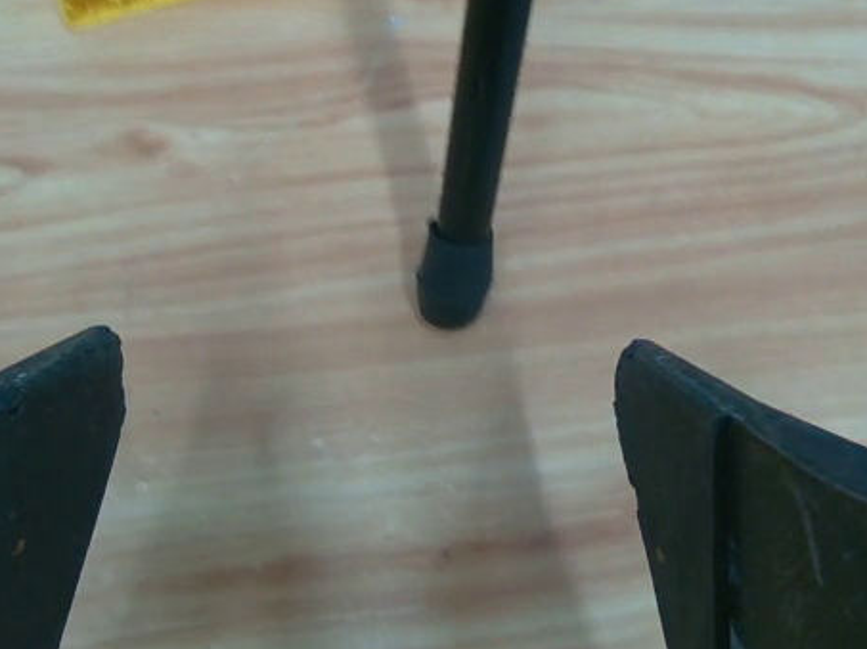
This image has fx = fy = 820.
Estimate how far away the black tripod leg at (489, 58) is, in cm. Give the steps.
Physical size ≈ 1.2 cm
Edge pixels: (460, 54), (520, 64)
Size in pixels = sqrt((520 - 460)^2 + (64 - 54)^2) = 61 px
Depth = focal length * physical size / size in pixels = 820 * 1.2 / 61 = 16.1 cm
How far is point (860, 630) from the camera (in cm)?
6.8
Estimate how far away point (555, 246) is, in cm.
22.5
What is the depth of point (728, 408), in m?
0.103
